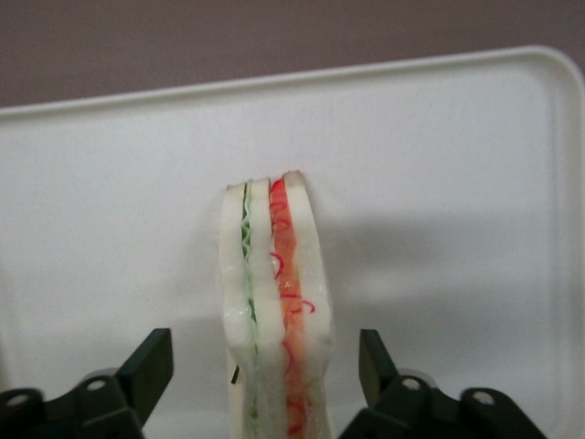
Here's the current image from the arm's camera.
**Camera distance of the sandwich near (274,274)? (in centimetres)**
15 centimetres

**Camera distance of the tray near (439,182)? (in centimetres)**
22 centimetres

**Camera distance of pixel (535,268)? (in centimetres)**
22 centimetres

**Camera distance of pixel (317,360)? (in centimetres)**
14 centimetres

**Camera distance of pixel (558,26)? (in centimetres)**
21 centimetres

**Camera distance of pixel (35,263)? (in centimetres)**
22 centimetres

